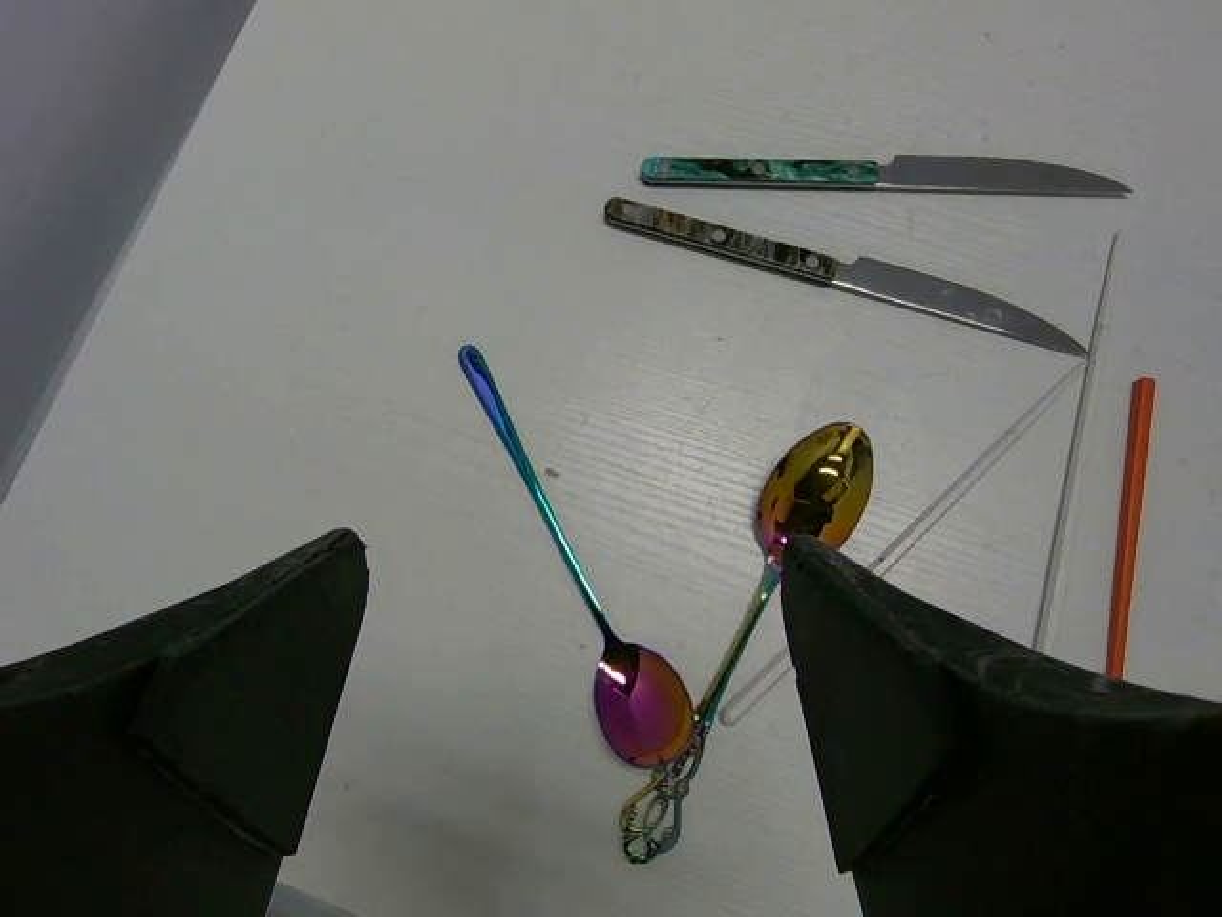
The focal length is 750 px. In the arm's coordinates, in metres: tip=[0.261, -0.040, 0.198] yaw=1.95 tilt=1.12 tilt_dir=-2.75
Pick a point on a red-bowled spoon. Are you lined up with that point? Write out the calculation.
Red-bowled spoon: at (640, 705)
Where the gripper would land if lowered straight down: (595, 604)
Offset right in the picture ~ 0.020 m
Offset up in the picture ~ -0.041 m
Picture right, in the arm's axes = (cos(yaw), sin(yaw)) = (cos(1.95), sin(1.95)) = (-0.370, 0.929)
Picture up, in the arm's axes = (-sin(yaw), cos(yaw)) = (-0.929, -0.370)
Move = offset right * picture right + offset up * picture up = 0.020 * (-0.370, 0.929) + (-0.041) * (-0.929, -0.370) = (0.031, 0.034) m
Goal = tip + move = (0.261, -0.040) + (0.031, 0.034) = (0.292, -0.006) m
Distance to move = sqrt(0.031**2 + 0.034**2) = 0.046 m
Lined up (within 0.02 m)? 0.046 >= 0.02, so no
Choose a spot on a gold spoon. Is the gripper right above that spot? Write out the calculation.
Gold spoon: at (816, 484)
Where the gripper would land if lowered straight down: (595, 604)
Offset right in the picture ~ 0.092 m
Offset up in the picture ~ 0.048 m
Picture right, in the arm's axes = (cos(yaw), sin(yaw)) = (cos(1.95), sin(1.95)) = (-0.370, 0.929)
Picture up, in the arm's axes = (-sin(yaw), cos(yaw)) = (-0.929, -0.370)
Move = offset right * picture right + offset up * picture up = 0.092 * (-0.370, 0.929) + 0.048 * (-0.929, -0.370) = (-0.079, 0.068) m
Goal = tip + move = (0.261, -0.040) + (-0.079, 0.068) = (0.182, 0.028) m
Distance to move = sqrt((-0.079)**2 + 0.068**2) = 0.104 m
Lined up (within 0.02 m)? 0.104 >= 0.02, so no
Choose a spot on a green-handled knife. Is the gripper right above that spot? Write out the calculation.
Green-handled knife: at (879, 172)
Where the gripper would land if lowered straight down: (595, 604)
Offset right in the picture ~ 0.139 m
Offset up in the picture ~ 0.208 m
Picture right, in the arm's axes = (cos(yaw), sin(yaw)) = (cos(1.95), sin(1.95)) = (-0.370, 0.929)
Picture up, in the arm's axes = (-sin(yaw), cos(yaw)) = (-0.929, -0.370)
Move = offset right * picture right + offset up * picture up = 0.139 * (-0.370, 0.929) + 0.208 * (-0.929, -0.370) = (-0.245, 0.052) m
Goal = tip + move = (0.261, -0.040) + (-0.245, 0.052) = (0.016, 0.012) m
Distance to move = sqrt((-0.245)**2 + 0.052**2) = 0.250 m
Lined up (within 0.02 m)? 0.250 >= 0.02, so no
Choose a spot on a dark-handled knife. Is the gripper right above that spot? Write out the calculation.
Dark-handled knife: at (841, 274)
Where the gripper would land if lowered straight down: (595, 604)
Offset right in the picture ~ 0.117 m
Offset up in the picture ~ 0.155 m
Picture right, in the arm's axes = (cos(yaw), sin(yaw)) = (cos(1.95), sin(1.95)) = (-0.370, 0.929)
Picture up, in the arm's axes = (-sin(yaw), cos(yaw)) = (-0.929, -0.370)
Move = offset right * picture right + offset up * picture up = 0.117 * (-0.370, 0.929) + 0.155 * (-0.929, -0.370) = (-0.187, 0.051) m
Goal = tip + move = (0.261, -0.040) + (-0.187, 0.051) = (0.074, 0.011) m
Distance to move = sqrt((-0.187)**2 + 0.051**2) = 0.194 m
Lined up (within 0.02 m)? 0.194 >= 0.02, so no
